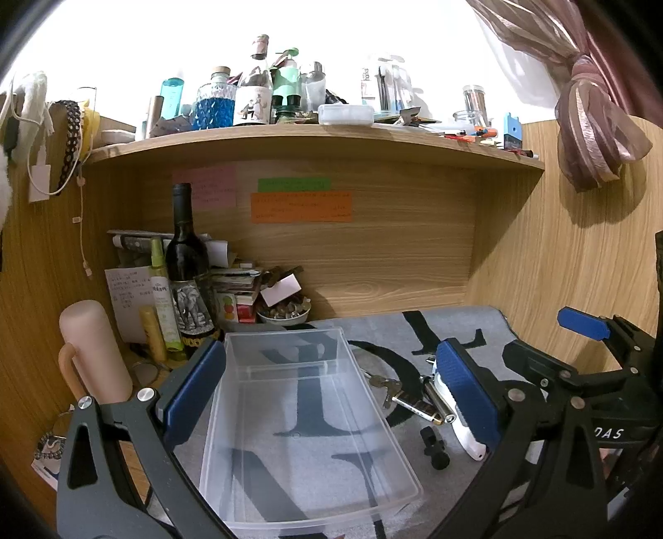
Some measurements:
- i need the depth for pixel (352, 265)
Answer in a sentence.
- The z-distance from the camera to pixel (352, 265) is 554 mm.
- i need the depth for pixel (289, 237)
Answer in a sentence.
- The z-distance from the camera to pixel (289, 237) is 518 mm.
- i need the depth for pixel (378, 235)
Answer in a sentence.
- The z-distance from the camera to pixel (378, 235) is 542 mm.
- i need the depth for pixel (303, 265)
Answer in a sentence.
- The z-distance from the camera to pixel (303, 265) is 539 mm.
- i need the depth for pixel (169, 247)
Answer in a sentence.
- The z-distance from the camera to pixel (169, 247) is 311 mm.
